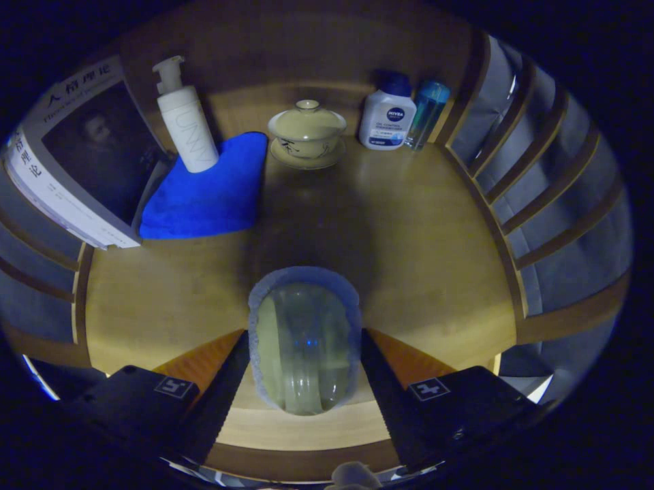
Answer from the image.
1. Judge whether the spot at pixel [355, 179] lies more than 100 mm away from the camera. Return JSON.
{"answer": true}
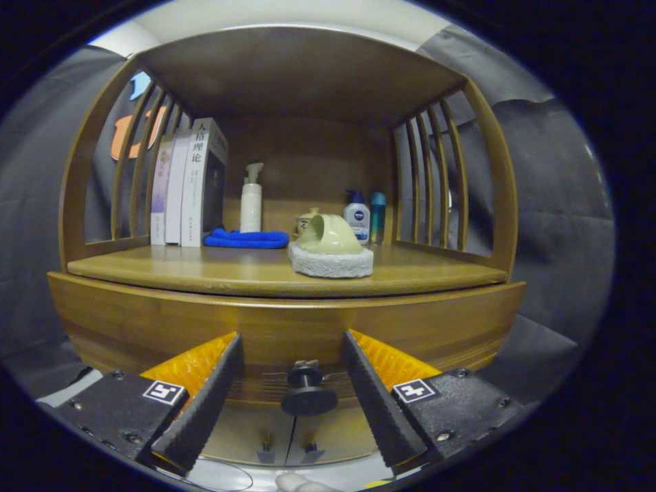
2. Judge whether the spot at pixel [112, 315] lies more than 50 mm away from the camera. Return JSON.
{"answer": true}
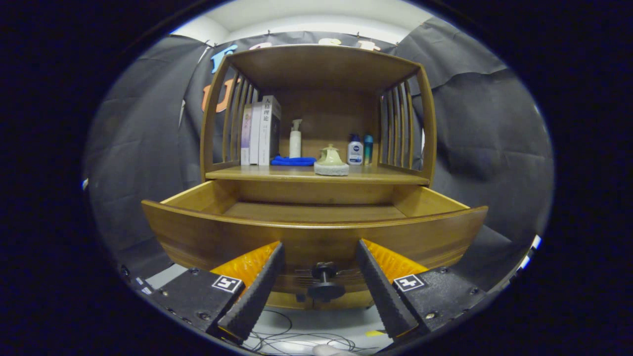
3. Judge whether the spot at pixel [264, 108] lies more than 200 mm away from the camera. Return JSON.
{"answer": true}
